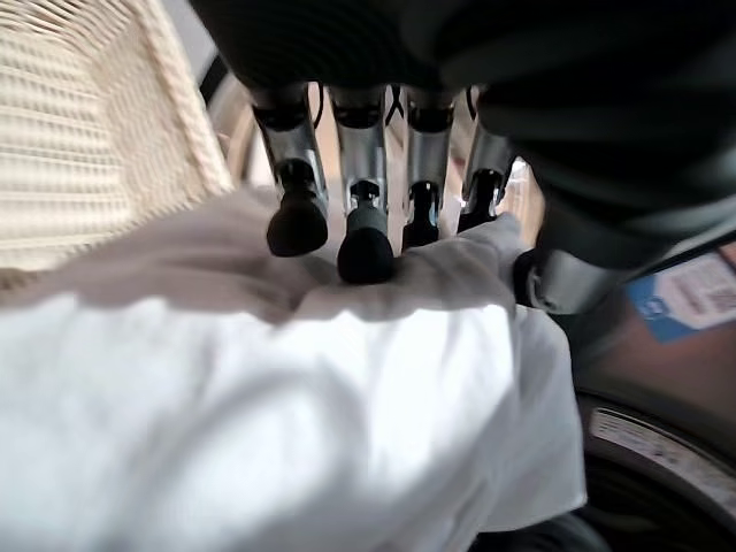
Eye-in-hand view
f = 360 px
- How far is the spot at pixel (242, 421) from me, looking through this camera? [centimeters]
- About 9.2 cm
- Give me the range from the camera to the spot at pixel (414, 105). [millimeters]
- About 120 mm
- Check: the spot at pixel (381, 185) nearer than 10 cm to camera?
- No
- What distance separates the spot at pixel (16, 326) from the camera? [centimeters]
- About 11.4 cm
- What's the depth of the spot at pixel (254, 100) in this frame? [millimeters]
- About 101 mm
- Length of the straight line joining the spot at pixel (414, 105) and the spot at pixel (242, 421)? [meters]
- About 0.110 m
